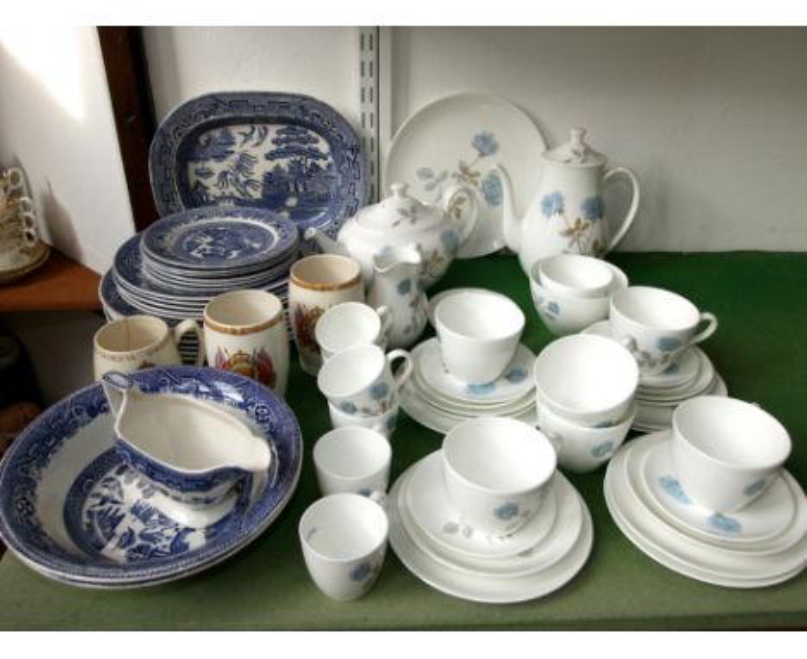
Relative to the camera, the white teapot @ column 406, row 230 sits at a depth of 115.6 cm.
Relative to the camera, the floral pattern cup @ column 657, row 325 sits at a depth of 112.6 cm.
Relative to the camera, the white coffee pot sits at a depth of 122.4 cm.
Relative to the camera, the blue and white willow platter @ column 259, row 157 sits at a depth of 128.9 cm.
